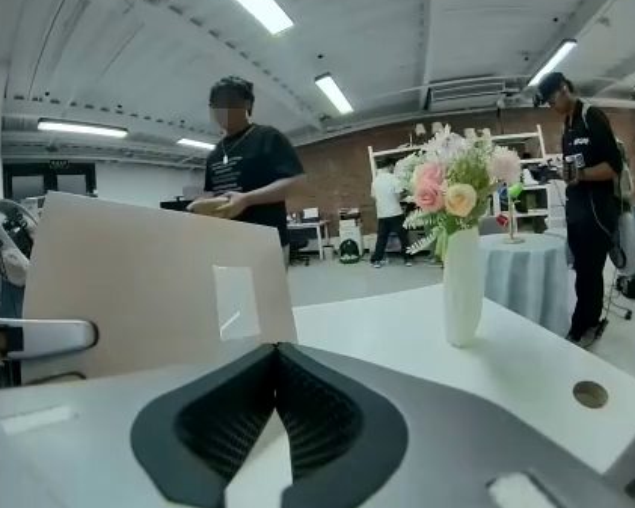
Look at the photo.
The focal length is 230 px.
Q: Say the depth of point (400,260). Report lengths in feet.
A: 12.2 ft
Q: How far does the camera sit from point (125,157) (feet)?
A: 10.4 ft
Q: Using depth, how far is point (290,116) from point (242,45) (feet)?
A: 7.1 ft
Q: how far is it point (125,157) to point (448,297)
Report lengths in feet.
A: 16.8 ft
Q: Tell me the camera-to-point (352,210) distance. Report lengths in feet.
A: 14.2 ft
